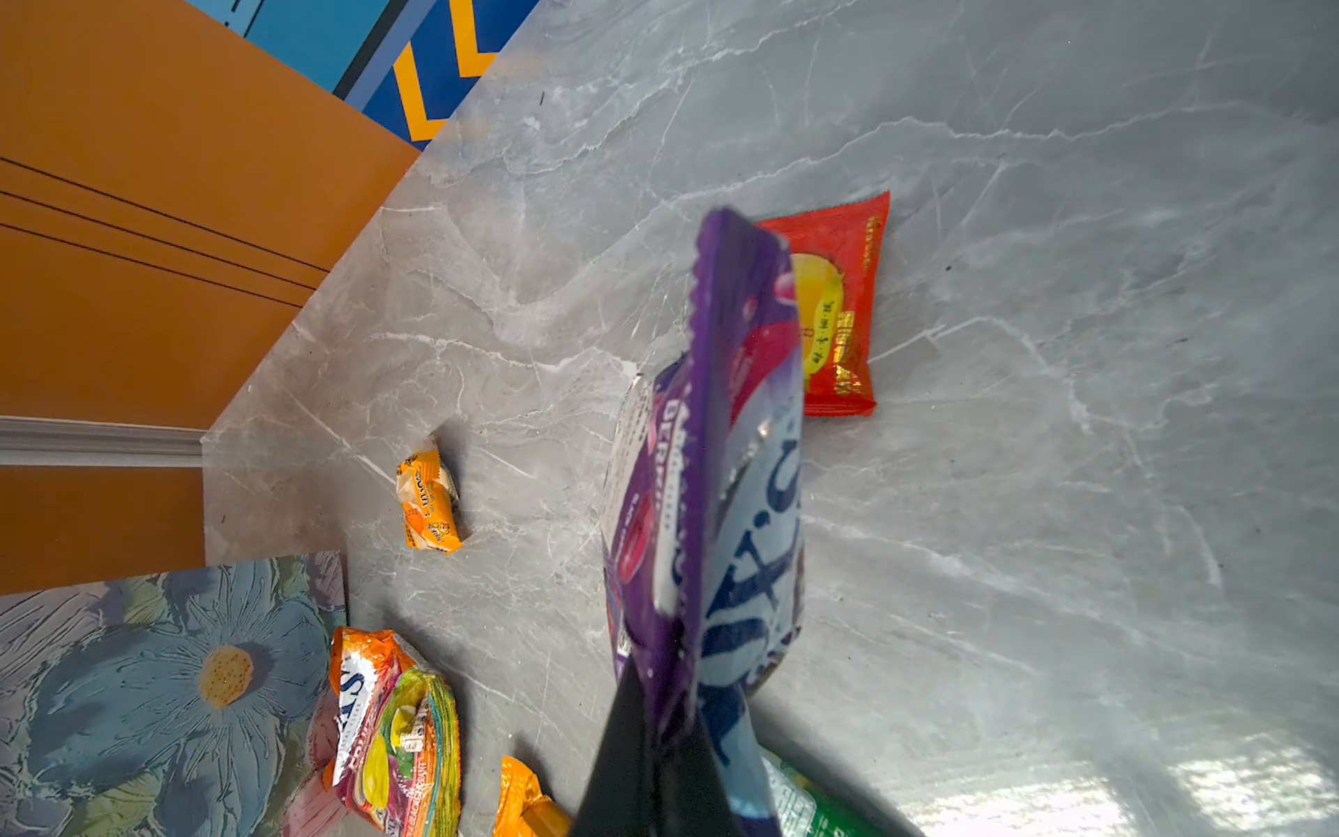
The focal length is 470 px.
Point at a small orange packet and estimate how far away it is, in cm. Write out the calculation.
Location: (425, 489)
Edge pixels: (418, 451), (438, 550)
Span in pixels = √((438 - 418)² + (550 - 451)²) = 101 px
Real span ≈ 7.4 cm
Distance = focal length × real span / span in pixels = 470 × 7.4 / 101 = 34.4 cm
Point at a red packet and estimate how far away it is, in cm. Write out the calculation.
Location: (834, 236)
Edge pixels: (823, 209), (871, 413)
Span in pixels = √((871 - 823)² + (413 - 209)²) = 210 px
Real span ≈ 10.3 cm
Distance = focal length × real span / span in pixels = 470 × 10.3 / 210 = 23.1 cm
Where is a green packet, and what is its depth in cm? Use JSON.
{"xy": [816, 806], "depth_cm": 20.5}
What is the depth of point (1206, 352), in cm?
17.3
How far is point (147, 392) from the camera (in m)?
0.643
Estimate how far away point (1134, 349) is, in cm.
18.4
